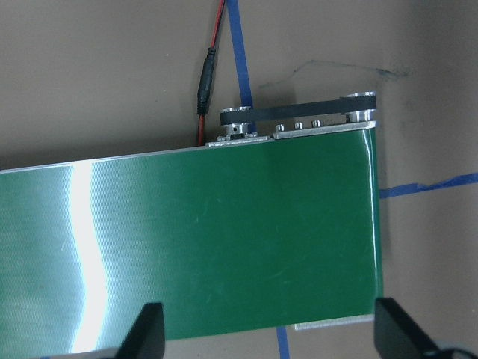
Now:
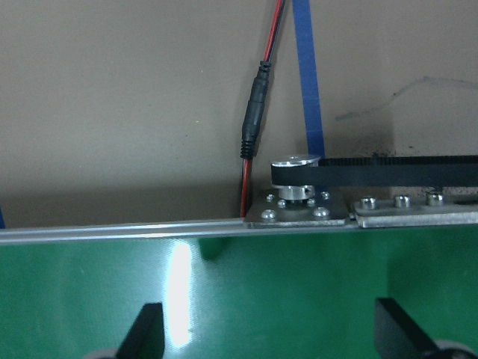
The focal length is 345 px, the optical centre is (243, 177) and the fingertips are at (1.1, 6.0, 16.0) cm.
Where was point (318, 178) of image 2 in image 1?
[250, 117]
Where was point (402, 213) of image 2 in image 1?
[298, 129]
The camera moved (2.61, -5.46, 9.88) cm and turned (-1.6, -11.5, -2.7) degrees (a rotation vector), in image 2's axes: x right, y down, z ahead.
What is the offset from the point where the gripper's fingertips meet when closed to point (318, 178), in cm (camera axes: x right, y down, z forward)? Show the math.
In image 1: (250, 117)
Lens distortion: small
Without the rotation = (250, 117) rotated by (1.6, 11.5, 2.7) degrees = (324, 107)
Shift in y = 107 − 178 = -71 px
Pixels from centre = 107 − 177 = -70 px
Depth = (focal length × move down − pixels from centre × move ahead) ÷ shift = (345 × (-5.46) − (-70) × 9.88) ÷ (-71) = (-1883.7 − (-691.6)) ÷ (-71) = -1192.1 ÷ (-71) = 16.8 cm
Right of the camera = (x − centre x) × depth ÷ focal length = (318 − 243) × 16.8 ÷ 345 = 3.7 cm
Down from the camera = (y − centre y) × depth ÷ focal length = (178 − 177) × 16.8 ÷ 345 = 0.0 cm
From the fingertips = (right, down, depth) − fingertips = (3.7, 0.0, 16.8) − (1.1, 6.0, 16.0) = (2.6, -6.0, 0.8) cm
Between the fingers? no
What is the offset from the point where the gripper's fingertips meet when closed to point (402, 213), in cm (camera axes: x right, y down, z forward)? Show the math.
In image 1: (298, 129)
Lens distortion: small
Without the rotation = (298, 129) rotated by (1.6, 11.5, 2.7) degrees = (375, 121)
Shift in y = 121 − 213 = -92 px
Pixels from centre = 121 − 177 = -56 px
Depth = (focal length × move down − pixels from centre × move ahead) ÷ shift = (345 × (-5.46) − (-56) × 9.88) ÷ (-92) = (-1883.7 − (-553.28)) ÷ (-92) = -1330.42 ÷ (-92) = 14.5 cm
Right of the camera = (x − centre x) × depth ÷ focal length = (402 − 243) × 14.5 ÷ 345 = 6.7 cm
Down from the camera = (y − centre y) × depth ÷ focal length = (213 − 177) × 14.5 ÷ 345 = 1.5 cm
From the fingertips = (right, down, depth) − fingertips = (6.7, 1.5, 14.5) − (1.1, 6.0, 16.0) = (5.6, -4.5, -1.5) cm
Between the fingers? no
